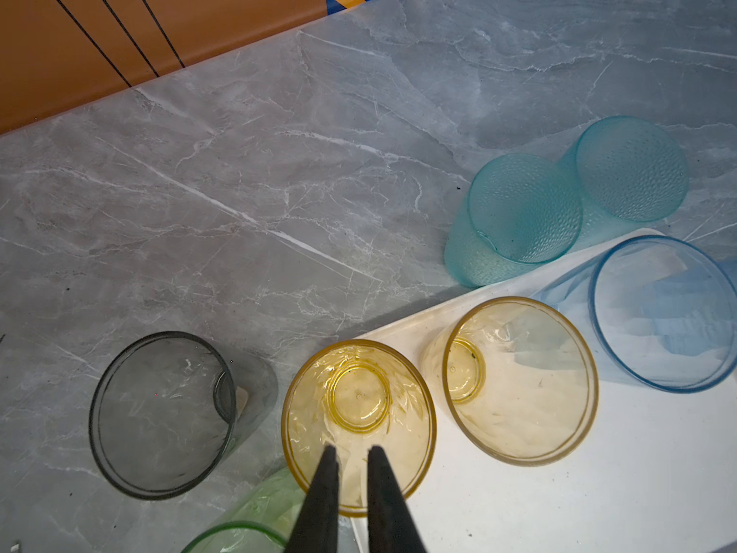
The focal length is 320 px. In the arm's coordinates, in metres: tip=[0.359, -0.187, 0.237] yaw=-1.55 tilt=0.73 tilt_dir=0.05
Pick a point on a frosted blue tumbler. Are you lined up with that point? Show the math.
Frosted blue tumbler: at (682, 330)
Going straight down, the gripper lands at: (356, 405)
Offset right in the image: about 0.206 m
Offset up in the image: about 0.049 m
Image right, in the arm's axes = (cos(yaw), sin(yaw)) = (cos(-1.55), sin(-1.55)) = (0.021, -1.000)
Image up, in the arm's axes = (-sin(yaw), cos(yaw)) = (1.000, 0.021)
Move = offset right * image right + offset up * image up = 0.206 * (0.021, -1.000) + 0.049 * (1.000, 0.021) = (0.053, -0.205) m
Goal = tip + move = (0.359, -0.187) + (0.053, -0.205) = (0.412, -0.392) m
Length of the move = sqrt(0.053^2 + (-0.205)^2) = 0.212 m
Lined up (within 0.02 m)? 0.212 >= 0.02, so no
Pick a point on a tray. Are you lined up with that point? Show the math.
Tray: at (685, 489)
Going straight down, the gripper lands at: (356, 405)
Offset right in the image: about 0.290 m
Offset up in the image: about -0.068 m
Image right, in the arm's axes = (cos(yaw), sin(yaw)) = (cos(-1.55), sin(-1.55)) = (0.021, -1.000)
Image up, in the arm's axes = (-sin(yaw), cos(yaw)) = (1.000, 0.021)
Move = offset right * image right + offset up * image up = 0.290 * (0.021, -1.000) + (-0.068) * (1.000, 0.021) = (-0.062, -0.291) m
Goal = tip + move = (0.359, -0.187) + (-0.062, -0.291) = (0.297, -0.478) m
Length of the move = sqrt((-0.062)^2 + (-0.291)^2) = 0.298 m
Lined up (within 0.02 m)? 0.298 >= 0.02, so no
